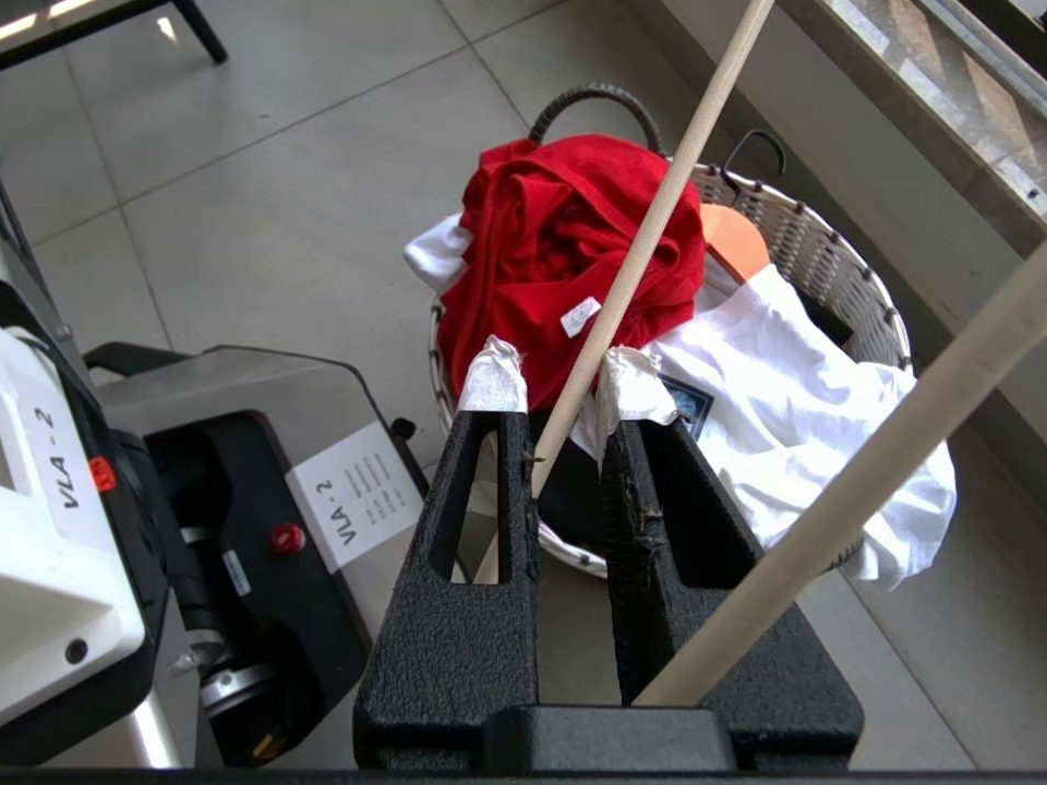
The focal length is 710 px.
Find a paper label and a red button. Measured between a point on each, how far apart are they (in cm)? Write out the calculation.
Paper label: pixel (354, 492), depth ≈ 61.4 cm
Red button: pixel (287, 535), depth ≈ 60.7 cm
Difference in the image plane ≈ 6.7 cm
Depth difference = 61.4 - 60.7 = 0.7 cm
Straight-line distance = √(difference in the image plane² + depth difference²) = √(6.7² + 0.7²) = 6.7 cm
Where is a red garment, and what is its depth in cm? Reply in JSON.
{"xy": [558, 197], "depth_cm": 49.9}
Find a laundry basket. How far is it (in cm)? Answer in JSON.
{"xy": [820, 265], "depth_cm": 58.0}
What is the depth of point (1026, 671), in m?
0.73
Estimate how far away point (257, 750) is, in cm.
64.0
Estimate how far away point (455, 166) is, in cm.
103.6
